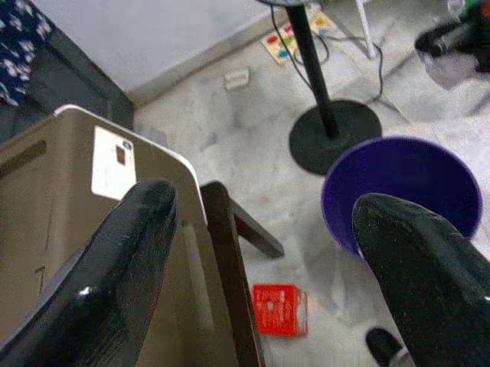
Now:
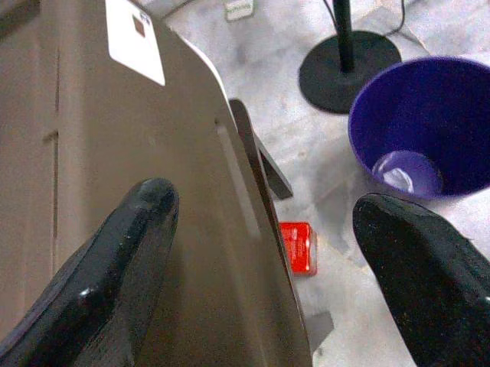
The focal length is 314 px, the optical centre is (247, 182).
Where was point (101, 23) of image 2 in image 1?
[88, 163]
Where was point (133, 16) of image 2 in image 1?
[117, 146]
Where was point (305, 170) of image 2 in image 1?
[296, 230]
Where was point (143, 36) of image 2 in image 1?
[123, 164]
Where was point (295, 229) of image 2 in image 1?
[282, 292]
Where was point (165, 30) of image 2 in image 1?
[145, 149]
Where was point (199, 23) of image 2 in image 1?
[200, 92]
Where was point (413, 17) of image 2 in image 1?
[390, 87]
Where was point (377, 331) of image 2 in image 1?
out of view
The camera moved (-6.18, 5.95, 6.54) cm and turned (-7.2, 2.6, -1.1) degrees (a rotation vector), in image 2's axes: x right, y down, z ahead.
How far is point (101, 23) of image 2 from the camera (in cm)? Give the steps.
In image 1: (88, 163)
Lens distortion: small
With the camera's turn undone = (88, 163) rotated by (7.2, -2.6, 1.1) degrees = (68, 119)
Parallax in y = 119 - 23 = 96 px
Pixels from centre = 119 - 182 = -63 px
Depth = (focal length * move down - pixels from centre * move ahead) / parallax = (314 * 5.95 - (-63) * 6.54) / 96 = (1868.3 - (-412.02)) / 96 = 2280.32 / 96 = 23.8 cm
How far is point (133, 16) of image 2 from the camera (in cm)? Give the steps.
In image 1: (117, 146)
Lens distortion: small
With the camera's turn undone = (117, 146) rotated by (7.2, -2.6, 1.1) degrees = (98, 101)
Parallax in y = 101 - 16 = 85 px
Pixels from centre = 101 - 182 = -81 px
Depth = (focal length * move down - pixels from centre * move ahead) / parallax = (314 * 5.95 - (-81) * 6.54) / 85 = (1868.3 - (-529.74)) / 85 = 2398.04 / 85 = 28.2 cm
